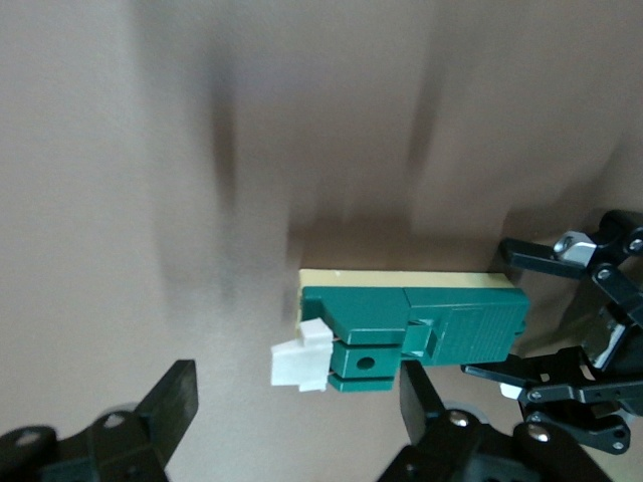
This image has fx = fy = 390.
Input: Horizontal and vertical move so the jaws point at the white block near 302,358? Reply in plain English.
Output: Translate 0.002 meters right and 0.008 meters up.
Input: Along the direction of approach, how far does the white block near 302,358 lie ahead of the tips? Reply in plain English.
Output: 0.008 meters from the fingertips.
